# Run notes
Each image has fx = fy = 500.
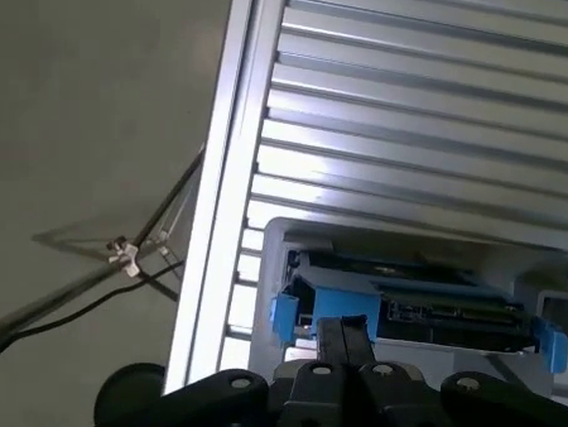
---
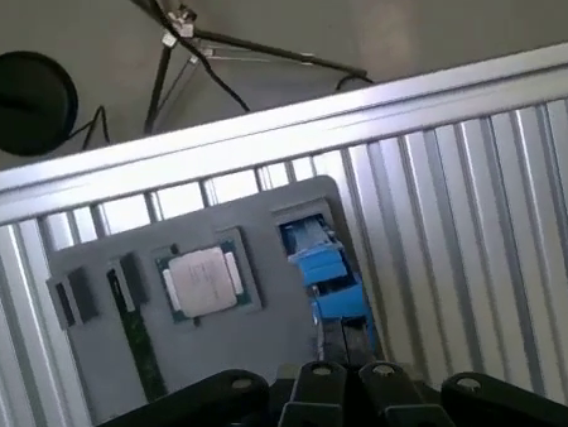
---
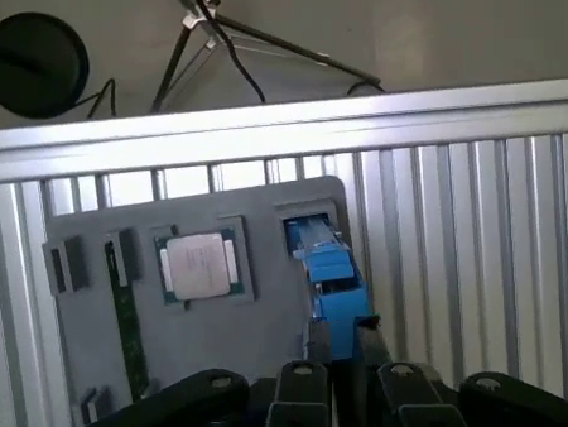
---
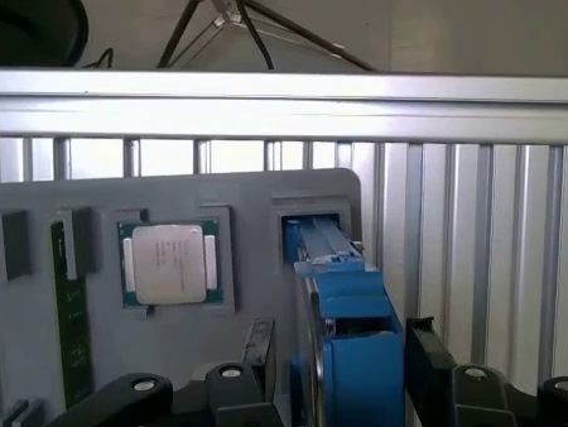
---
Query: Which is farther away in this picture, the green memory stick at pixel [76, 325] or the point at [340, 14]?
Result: the point at [340, 14]
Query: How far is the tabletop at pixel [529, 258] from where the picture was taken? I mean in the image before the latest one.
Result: 34.9 cm
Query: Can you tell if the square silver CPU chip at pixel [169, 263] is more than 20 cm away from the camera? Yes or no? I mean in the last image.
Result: yes
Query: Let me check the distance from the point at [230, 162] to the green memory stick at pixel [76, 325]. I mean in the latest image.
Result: 12.0 cm
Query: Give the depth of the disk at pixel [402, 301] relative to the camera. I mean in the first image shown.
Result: 20.8 cm
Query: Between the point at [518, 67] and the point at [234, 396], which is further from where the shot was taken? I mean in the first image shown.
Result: the point at [518, 67]
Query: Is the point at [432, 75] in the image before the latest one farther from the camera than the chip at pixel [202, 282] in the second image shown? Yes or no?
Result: yes
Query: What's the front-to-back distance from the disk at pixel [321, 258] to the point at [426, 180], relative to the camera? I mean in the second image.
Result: 13.9 cm
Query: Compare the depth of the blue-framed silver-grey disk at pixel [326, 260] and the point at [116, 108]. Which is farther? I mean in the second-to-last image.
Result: the point at [116, 108]
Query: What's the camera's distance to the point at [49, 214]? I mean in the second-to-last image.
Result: 35.7 cm
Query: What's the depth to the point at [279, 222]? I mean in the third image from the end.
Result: 33.5 cm
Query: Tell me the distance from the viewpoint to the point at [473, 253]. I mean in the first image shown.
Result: 35.1 cm
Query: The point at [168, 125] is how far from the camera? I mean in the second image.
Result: 112.5 cm
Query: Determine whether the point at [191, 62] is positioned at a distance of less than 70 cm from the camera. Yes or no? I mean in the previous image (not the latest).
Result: no
